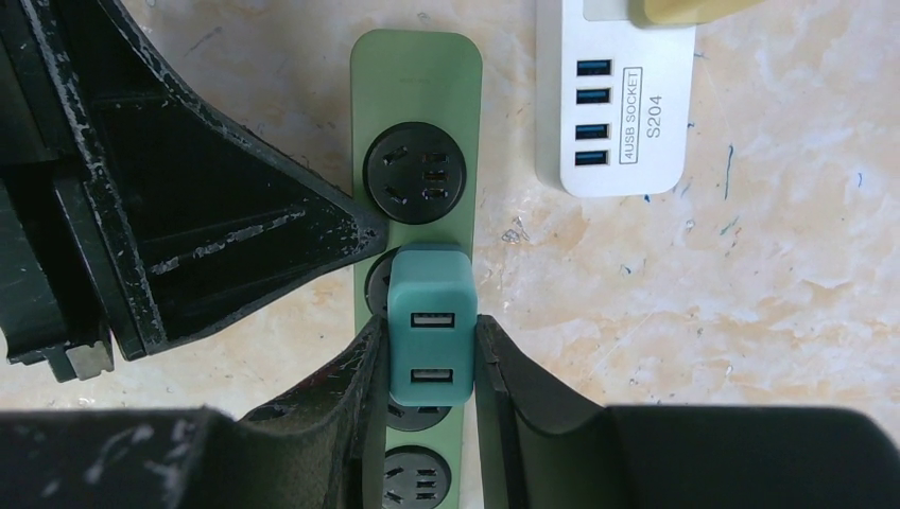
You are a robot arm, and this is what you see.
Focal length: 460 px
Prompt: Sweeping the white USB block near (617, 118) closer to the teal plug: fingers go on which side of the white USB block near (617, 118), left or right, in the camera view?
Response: Right.

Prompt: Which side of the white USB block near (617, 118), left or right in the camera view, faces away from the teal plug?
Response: Right.

